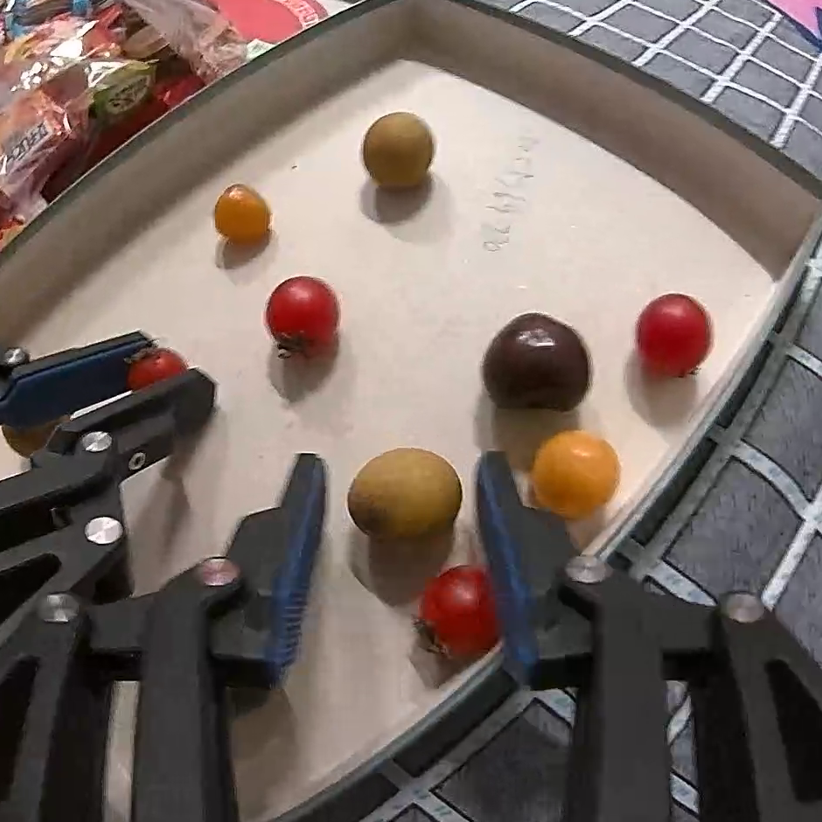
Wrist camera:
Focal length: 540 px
> need width of the tan-yellow round fruit at (403, 493)
In cm, please.
Probably around 2.5 cm.
> Work out how far the tan-yellow round fruit at (403, 493) is from the camera's viewpoint. In cm, please.
11.2 cm or so.
> what is distance between the tan-yellow round fruit at (403, 493) and the orange at (574, 470)
In cm, please.
Estimated: 4.1 cm.
> distance from camera to the orange at (574, 470)? In cm, please.
It's about 12.0 cm away.
